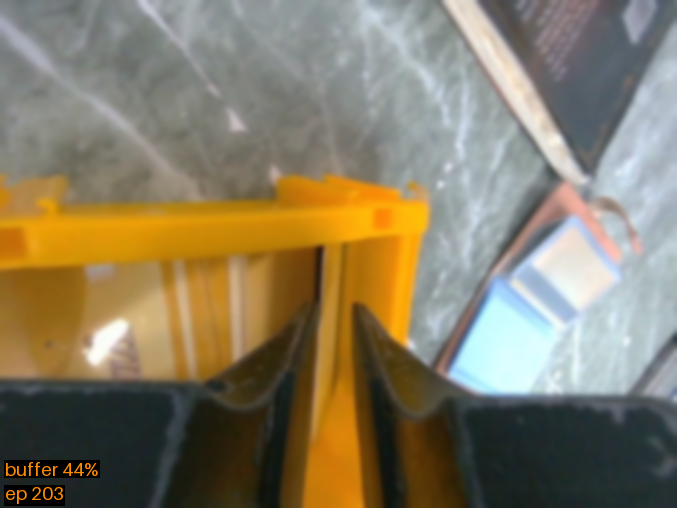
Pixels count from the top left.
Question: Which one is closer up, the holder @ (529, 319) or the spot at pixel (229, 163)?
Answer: the spot at pixel (229, 163)

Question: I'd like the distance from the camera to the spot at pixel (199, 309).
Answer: 165 millimetres

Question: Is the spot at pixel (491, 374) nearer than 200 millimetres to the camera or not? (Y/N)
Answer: N

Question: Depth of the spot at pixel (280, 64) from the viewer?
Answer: 171 millimetres

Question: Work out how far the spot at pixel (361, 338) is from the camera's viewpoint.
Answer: 108 millimetres

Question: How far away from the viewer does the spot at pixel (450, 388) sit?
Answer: 77 millimetres

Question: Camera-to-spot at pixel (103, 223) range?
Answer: 86 millimetres

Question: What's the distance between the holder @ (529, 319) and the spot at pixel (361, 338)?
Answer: 222 millimetres

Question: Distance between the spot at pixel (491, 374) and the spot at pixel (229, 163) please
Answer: 225 millimetres

